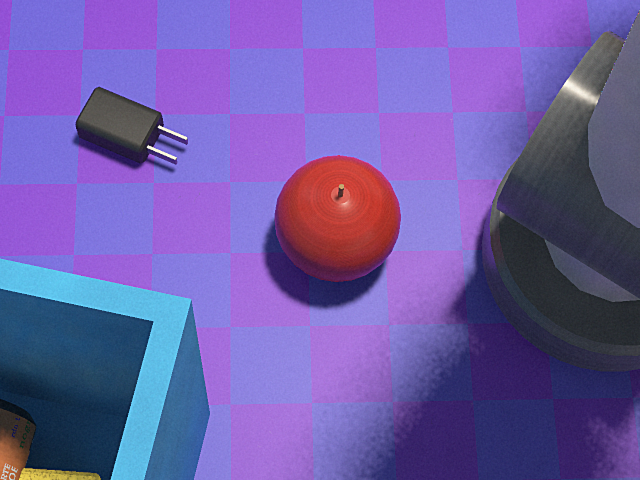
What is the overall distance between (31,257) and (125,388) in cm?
12.0

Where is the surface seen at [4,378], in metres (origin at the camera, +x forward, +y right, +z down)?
(0.633, -0.148, 0.065)

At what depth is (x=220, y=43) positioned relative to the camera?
738 mm

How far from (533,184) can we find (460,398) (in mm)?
136

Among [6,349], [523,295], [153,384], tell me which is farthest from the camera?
[523,295]

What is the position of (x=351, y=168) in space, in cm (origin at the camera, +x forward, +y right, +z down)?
(65.3, 1.5, -3.5)

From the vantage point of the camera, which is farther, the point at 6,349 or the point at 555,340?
the point at 555,340

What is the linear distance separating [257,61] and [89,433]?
222 mm

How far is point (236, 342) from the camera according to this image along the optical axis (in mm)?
675

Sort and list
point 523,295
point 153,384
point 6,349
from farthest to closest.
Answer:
point 523,295 > point 6,349 > point 153,384

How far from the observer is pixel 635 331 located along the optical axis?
647 mm

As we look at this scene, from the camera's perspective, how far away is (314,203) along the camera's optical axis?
0.643 metres

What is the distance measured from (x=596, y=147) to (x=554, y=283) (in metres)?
0.118

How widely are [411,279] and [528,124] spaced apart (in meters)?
0.111

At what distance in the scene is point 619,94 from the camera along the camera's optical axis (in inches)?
20.09

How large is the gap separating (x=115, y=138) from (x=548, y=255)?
22.8 centimetres

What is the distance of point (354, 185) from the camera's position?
646 mm

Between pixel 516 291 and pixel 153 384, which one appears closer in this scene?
pixel 153 384

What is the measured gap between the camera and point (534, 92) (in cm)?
73.3

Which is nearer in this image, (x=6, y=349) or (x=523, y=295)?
(x=6, y=349)

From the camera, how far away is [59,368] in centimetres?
59.4

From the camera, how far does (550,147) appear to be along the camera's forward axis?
572mm

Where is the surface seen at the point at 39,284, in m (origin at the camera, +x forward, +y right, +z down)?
(0.503, -0.105, 0.017)
